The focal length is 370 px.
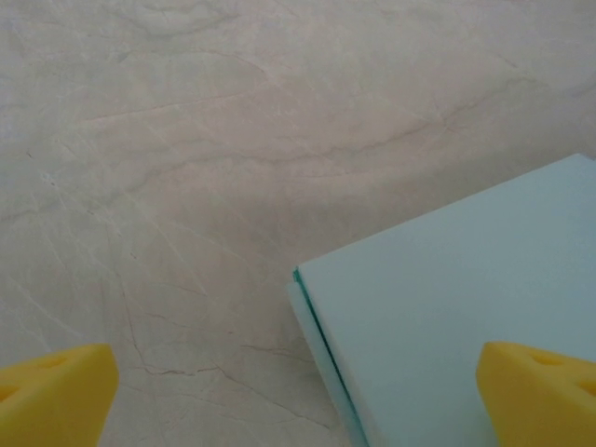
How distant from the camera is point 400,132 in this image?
8.73 inches

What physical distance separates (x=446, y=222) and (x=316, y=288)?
0.06m

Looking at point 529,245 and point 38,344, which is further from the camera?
point 38,344

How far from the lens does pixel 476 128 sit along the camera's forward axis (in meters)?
0.22

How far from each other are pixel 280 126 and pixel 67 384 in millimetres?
182

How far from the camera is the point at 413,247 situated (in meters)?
0.15

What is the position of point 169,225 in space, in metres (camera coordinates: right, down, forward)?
(-0.069, 0.001, 0.205)

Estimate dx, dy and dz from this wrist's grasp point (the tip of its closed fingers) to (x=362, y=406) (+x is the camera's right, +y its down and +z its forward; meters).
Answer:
(0.023, 0.026, 0.029)

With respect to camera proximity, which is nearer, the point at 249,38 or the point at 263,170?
the point at 263,170

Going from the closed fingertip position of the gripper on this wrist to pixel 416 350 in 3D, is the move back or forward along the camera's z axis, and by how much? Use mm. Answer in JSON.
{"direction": "forward", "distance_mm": 34}

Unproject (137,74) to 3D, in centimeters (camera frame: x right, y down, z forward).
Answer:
(-10.4, -10.0, 24.3)

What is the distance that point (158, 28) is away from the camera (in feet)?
0.84

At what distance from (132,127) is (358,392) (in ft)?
0.66

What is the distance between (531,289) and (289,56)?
198mm

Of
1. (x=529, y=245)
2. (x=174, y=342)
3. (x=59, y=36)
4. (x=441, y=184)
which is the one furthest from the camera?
(x=59, y=36)

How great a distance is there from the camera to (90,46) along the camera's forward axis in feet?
0.83

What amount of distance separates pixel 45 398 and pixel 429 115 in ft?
0.75

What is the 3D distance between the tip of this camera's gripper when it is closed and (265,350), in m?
0.09

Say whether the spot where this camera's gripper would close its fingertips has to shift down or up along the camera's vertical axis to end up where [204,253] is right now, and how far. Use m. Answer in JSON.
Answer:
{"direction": "up", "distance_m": 0.019}

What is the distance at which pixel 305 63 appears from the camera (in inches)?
9.52

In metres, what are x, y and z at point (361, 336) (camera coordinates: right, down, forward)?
(0.025, 0.040, 0.132)

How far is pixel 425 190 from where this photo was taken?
20.8 cm

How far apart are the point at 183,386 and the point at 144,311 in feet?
0.14

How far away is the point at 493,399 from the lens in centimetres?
8.8

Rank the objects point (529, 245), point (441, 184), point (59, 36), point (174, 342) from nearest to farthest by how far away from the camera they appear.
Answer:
point (529, 245) → point (174, 342) → point (441, 184) → point (59, 36)

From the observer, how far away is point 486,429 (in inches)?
4.40

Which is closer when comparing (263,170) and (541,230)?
(541,230)
